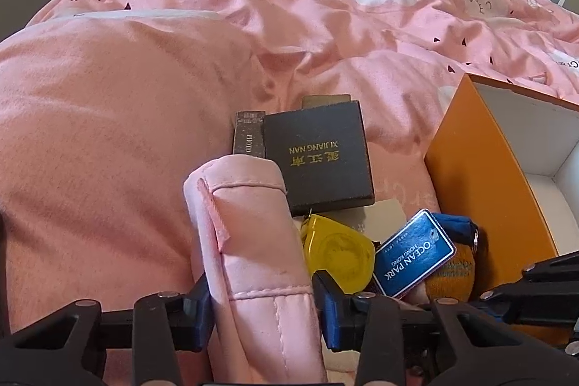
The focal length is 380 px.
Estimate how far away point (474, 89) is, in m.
0.295
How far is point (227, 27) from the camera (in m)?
0.362
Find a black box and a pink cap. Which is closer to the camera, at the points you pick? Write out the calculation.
Black box: at (319, 155), depth ≈ 26.8 cm
Pink cap: at (254, 247), depth ≈ 12.6 cm
Depths: 12.6 < 26.8
Closer: pink cap
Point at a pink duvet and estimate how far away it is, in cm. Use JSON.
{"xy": [91, 134], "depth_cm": 16.9}
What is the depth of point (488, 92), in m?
0.334
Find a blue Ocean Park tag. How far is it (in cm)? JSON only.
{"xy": [413, 257], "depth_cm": 24.4}
